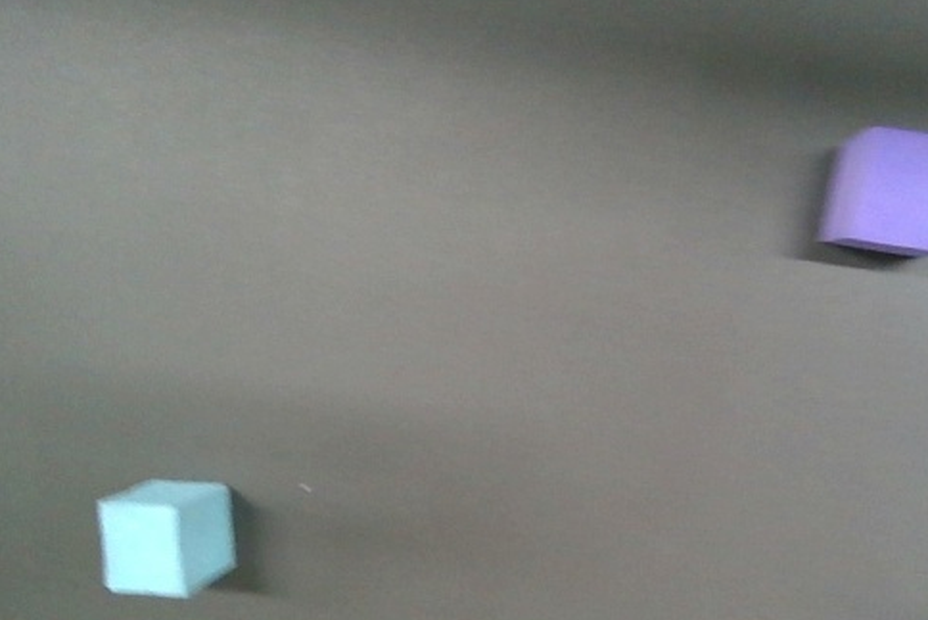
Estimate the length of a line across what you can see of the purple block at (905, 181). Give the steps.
True size: about 6.5 cm
Edges: (893, 255), (913, 132)
Apparent size = sqrt((913 - 893)^2 + (255 - 132)^2) = 125 px
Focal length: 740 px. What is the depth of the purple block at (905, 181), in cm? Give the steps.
Depth = focal length * true size / apparent size = 740 * 6.5 / 125 = 38.5 cm
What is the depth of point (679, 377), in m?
0.49
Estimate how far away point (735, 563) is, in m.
0.50
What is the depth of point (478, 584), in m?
0.53
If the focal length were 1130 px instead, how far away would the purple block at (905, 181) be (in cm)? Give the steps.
Depth = focal length * true size / apparent size = 1130 * 6.5 / 125 = 58.8 cm
